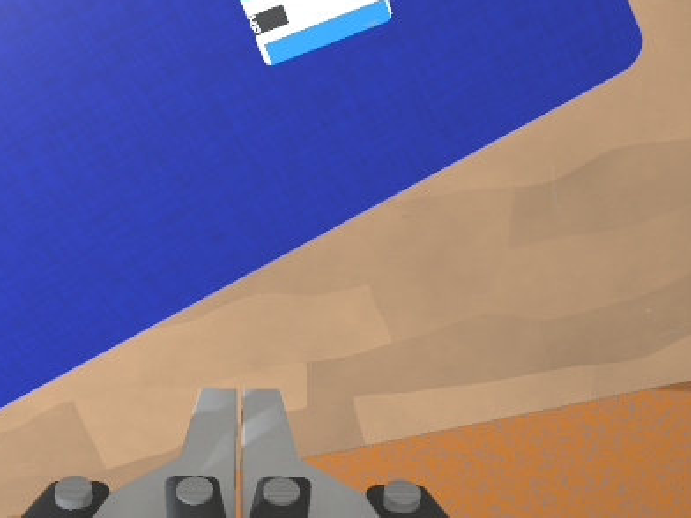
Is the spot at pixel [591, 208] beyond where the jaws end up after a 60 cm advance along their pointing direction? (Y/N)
N
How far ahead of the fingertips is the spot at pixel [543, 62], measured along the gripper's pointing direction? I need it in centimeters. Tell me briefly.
About 25.3 cm, forward only.
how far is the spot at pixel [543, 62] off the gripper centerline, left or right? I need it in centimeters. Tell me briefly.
From here, 12.2 cm to the right.
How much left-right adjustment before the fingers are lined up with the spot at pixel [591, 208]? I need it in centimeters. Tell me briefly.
About 15.2 cm to the right.
